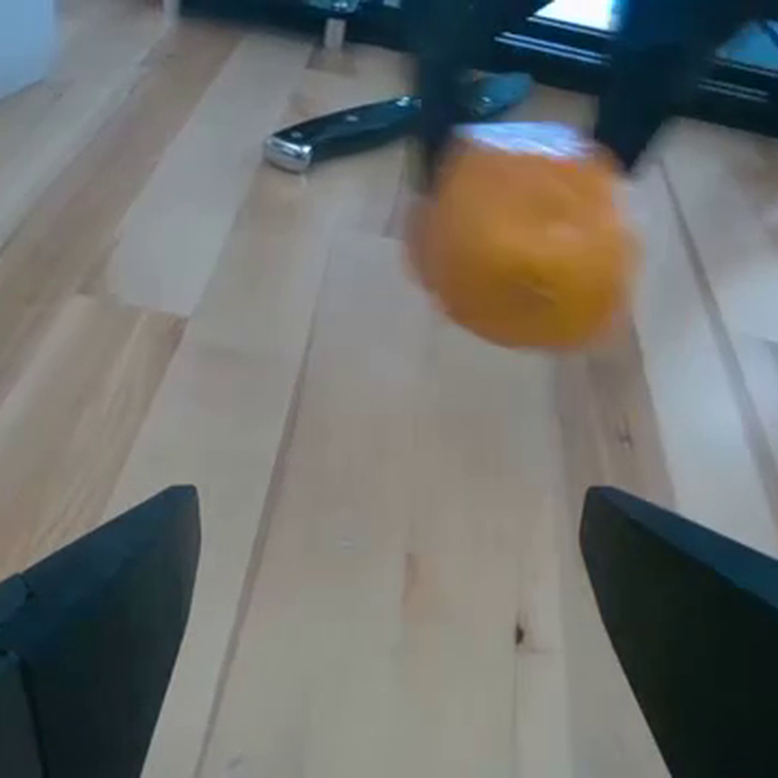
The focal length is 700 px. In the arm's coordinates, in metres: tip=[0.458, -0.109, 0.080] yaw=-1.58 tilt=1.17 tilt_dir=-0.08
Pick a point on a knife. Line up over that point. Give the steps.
Knife: at (351, 130)
Where the gripper would land: (325, 733)
Gap right in the image ≈ 0.005 m
Gap up in the image ≈ 0.284 m
Image right, in the arm's axes = (cos(yaw), sin(yaw)) = (cos(-1.58), sin(-1.58)) = (-0.009, -1.000)
Image up, in the arm's axes = (-sin(yaw), cos(yaw)) = (1.000, -0.009)
Move = gap right × image right + gap up × image up = 0.005 × (-0.009, -1.000) + 0.284 × (1.000, -0.009) = (0.284, -0.008) m
Goal = tip + move = (0.458, -0.109) + (0.284, -0.008) = (0.742, -0.117) m
Length of the move = √(0.284² + (-0.008)²) = 0.284 m
Lined up to begin with (within 0.02 m)? 0.284 ≥ 0.02, so no
